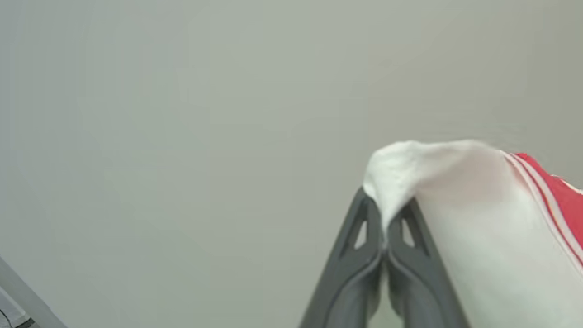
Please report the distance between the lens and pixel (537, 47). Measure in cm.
45.7cm.
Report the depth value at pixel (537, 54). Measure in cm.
45.9cm.
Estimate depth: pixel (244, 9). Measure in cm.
41.9cm.
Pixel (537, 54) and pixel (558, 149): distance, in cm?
14.1cm.
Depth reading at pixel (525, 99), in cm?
47.4cm.
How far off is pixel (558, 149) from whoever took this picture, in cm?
50.4cm.
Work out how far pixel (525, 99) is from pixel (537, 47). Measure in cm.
6.6cm.
